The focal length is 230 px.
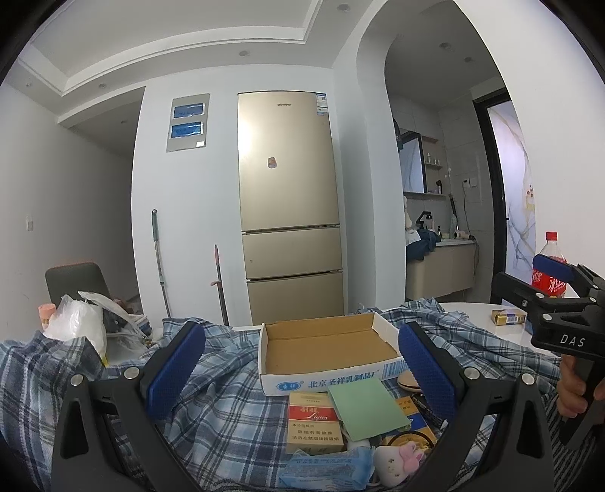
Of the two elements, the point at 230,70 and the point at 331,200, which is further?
the point at 230,70

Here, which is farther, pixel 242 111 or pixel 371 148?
pixel 371 148

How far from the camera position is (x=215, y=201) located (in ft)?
5.167

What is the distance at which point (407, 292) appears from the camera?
5.159 feet

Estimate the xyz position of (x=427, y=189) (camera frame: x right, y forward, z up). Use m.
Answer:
(1.186, 1.917, 0.621)

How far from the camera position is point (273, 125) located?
111.8 cm

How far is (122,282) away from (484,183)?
4.606 m

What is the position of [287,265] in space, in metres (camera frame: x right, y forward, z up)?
(-0.075, 1.214, -0.051)

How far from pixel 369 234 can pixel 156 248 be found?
5.024ft

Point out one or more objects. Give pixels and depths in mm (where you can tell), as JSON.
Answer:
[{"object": "shallow cardboard box", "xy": [325, 343], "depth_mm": 432}, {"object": "small gold pack", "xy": [509, 316]}, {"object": "green card", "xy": [365, 405], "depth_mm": 218}, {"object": "blue plaid shirt", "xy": [212, 382], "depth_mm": 284}, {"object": "blue tissue packet", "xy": [327, 469]}, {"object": "red cigarette pack", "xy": [314, 422], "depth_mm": 200}]

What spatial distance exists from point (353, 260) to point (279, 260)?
0.724m

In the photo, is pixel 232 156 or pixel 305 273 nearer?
pixel 305 273

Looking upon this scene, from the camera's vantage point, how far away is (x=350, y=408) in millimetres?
217

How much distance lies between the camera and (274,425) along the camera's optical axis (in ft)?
0.730

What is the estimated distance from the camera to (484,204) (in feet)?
5.158

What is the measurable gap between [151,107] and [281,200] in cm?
153.1

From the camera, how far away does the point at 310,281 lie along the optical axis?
1.237 metres

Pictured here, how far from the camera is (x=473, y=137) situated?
1.526 metres
